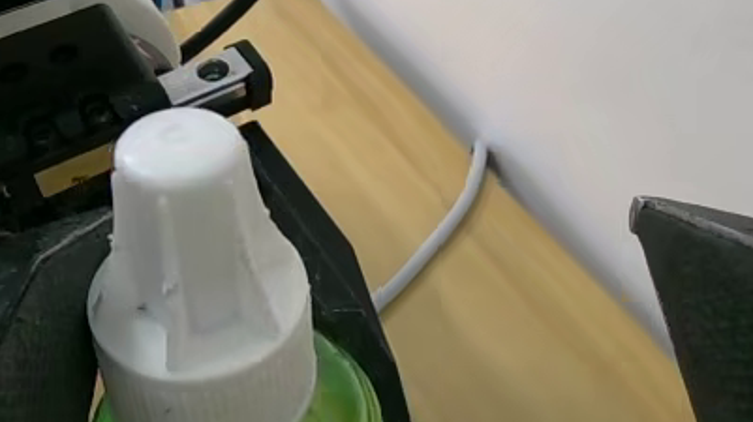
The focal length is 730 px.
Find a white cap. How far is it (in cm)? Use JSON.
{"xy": [188, 274], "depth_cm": 7.7}
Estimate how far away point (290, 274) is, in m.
0.084
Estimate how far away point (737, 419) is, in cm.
7.6
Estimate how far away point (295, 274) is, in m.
0.085
